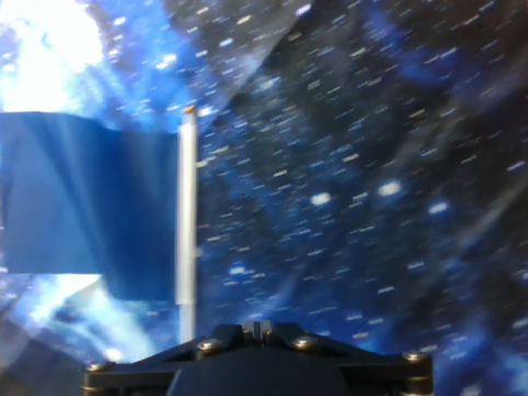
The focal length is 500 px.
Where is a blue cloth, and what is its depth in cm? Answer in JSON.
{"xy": [88, 175], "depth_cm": 38.8}
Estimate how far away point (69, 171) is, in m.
0.39
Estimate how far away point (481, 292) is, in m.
0.37
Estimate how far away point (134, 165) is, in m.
0.41
